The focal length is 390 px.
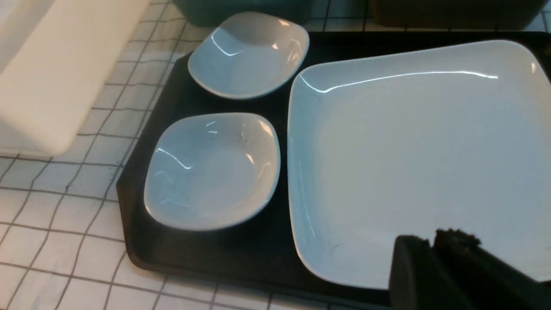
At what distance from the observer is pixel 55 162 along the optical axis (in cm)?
45.3

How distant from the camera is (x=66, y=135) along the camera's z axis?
0.453m

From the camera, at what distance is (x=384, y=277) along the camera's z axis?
315mm

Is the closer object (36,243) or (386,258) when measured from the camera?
(386,258)

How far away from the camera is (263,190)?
1.216 feet

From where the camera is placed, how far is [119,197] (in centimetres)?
37.7

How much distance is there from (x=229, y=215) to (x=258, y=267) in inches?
2.16

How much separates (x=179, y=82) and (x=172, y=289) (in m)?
0.223

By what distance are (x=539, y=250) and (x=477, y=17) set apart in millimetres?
257

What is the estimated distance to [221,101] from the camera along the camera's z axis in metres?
0.457

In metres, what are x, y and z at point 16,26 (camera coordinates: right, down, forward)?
(-0.242, -0.123, 0.354)

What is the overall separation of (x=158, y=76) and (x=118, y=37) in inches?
3.27

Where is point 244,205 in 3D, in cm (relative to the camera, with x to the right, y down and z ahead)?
(-3.7, 4.0, 36.9)

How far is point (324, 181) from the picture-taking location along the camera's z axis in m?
0.375

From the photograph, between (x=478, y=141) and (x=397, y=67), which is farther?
(x=397, y=67)

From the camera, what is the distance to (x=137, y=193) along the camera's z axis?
1.227ft

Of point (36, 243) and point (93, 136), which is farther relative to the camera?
point (93, 136)

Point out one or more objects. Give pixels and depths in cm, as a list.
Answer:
- plate [409, 150]: 37.5 cm
